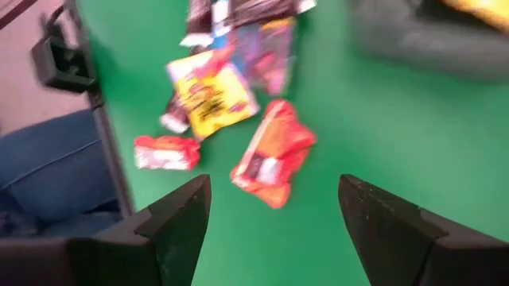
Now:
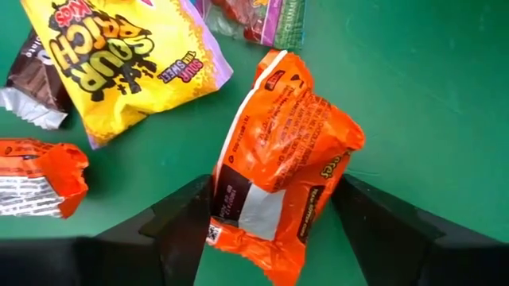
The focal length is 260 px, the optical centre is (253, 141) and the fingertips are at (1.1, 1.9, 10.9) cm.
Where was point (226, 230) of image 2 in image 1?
[251, 183]
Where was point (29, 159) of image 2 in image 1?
[177, 145]
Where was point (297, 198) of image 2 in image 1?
[287, 164]
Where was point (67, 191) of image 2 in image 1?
[191, 158]
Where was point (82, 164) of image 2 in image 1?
[197, 147]
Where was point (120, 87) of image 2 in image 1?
[212, 115]
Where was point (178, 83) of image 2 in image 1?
[235, 113]
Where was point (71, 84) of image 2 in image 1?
[194, 114]
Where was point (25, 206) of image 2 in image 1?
[176, 164]
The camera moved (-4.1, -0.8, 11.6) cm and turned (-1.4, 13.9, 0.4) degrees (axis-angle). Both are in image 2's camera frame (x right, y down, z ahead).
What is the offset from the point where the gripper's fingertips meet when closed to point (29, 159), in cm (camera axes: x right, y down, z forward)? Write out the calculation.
Match in image 1: (177, 145)
Lens distortion: small
Corrected for the turn = (177, 145) rotated by (1.4, -13.9, -0.4) degrees = (102, 140)
Shift in x = 102 - 29 = 73 px
Pixels from centre = 102 - 253 = -151 px
Depth = (focal length * move right - pixels from centre * move ahead) / shift = (260 * (-4.1) - (-151) * 11.6) / 73 = (-1066 - (-1751.6)) / 73 = 685.6 / 73 = 9.4 cm
Right of the camera = (x - centre x) * depth / focal length = (29 - 253) * 9.4 / 260 = -8.1 cm
Down from the camera = (y - centre y) * depth / focal length = (159 - 141) * 9.4 / 260 = 0.7 cm
From the fingertips = (right, down, depth) - fingertips = (-8.1, 0.7, 9.4) - (1.1, 1.9, 10.9) = (-9.2, -1.2, -1.5) cm
Is that point where the fingertips would close? no
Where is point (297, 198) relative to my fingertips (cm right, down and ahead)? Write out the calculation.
Match in image 1: (287, 164)
Lens distortion: small
Corrected for the turn = (287, 164) rotated by (1.4, -13.9, -0.4) degrees = (224, 158)
Shift in x = 224 - 297 = -73 px
Pixels from centre = 224 - 253 = -29 px
Depth = (focal length * move right - pixels from centre * move ahead) / shift = (260 * (-4.1) - (-29) * 11.6) / (-73) = (-1066 - (-336.4)) / (-73) = -729.6 / (-73) = 10.0 cm
Right of the camera = (x - centre x) * depth / focal length = (297 - 253) * 10.0 / 260 = 1.7 cm
Down from the camera = (y - centre y) * depth / focal length = (198 - 141) * 10.0 / 260 = 2.2 cm
From the fingertips = (right, down, depth) - fingertips = (1.7, 2.2, 10.0) - (1.1, 1.9, 10.9) = (0.6, 0.3, -0.9) cm
Is that point where the fingertips would close? yes
